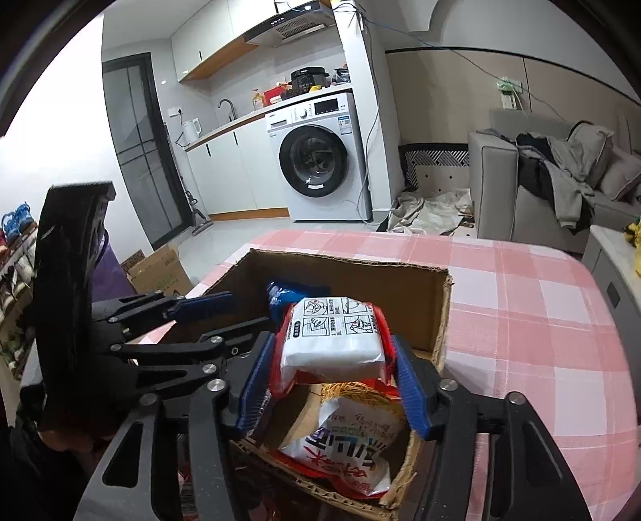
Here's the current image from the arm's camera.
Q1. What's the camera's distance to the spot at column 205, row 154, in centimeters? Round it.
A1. 211

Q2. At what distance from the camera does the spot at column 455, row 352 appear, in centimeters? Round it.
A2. 25

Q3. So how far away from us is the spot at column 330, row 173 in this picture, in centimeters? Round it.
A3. 168

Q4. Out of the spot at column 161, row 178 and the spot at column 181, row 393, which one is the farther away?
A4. spot at column 161, row 178

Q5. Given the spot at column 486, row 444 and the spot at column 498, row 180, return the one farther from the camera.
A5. spot at column 498, row 180

